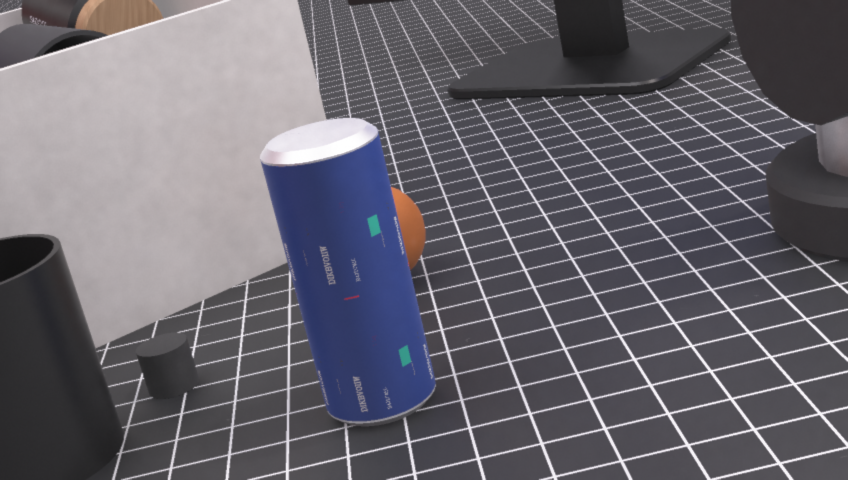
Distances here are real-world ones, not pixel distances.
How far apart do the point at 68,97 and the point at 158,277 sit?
0.398 ft

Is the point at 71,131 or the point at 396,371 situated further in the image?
the point at 71,131

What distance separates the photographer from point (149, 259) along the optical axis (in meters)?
0.73

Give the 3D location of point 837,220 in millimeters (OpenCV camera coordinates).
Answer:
(206, -10, 610)

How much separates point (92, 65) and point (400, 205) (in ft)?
0.63

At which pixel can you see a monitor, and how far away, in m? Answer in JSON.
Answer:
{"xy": [589, 57], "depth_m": 1.105}

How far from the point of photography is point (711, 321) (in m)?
0.59

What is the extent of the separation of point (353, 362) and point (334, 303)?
29 mm

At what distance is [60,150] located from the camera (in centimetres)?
69.1

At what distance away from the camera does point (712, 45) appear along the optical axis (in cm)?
105.8

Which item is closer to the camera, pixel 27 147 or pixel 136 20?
pixel 27 147

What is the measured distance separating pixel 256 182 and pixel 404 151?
9.09 inches

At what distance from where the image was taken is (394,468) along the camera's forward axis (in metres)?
0.52

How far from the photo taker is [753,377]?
531 millimetres

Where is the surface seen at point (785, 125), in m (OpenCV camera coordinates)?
(0.248, -0.079, 0.842)

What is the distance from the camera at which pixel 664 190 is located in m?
0.77

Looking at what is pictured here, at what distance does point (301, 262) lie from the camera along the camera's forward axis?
536mm

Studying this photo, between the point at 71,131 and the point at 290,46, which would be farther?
the point at 290,46
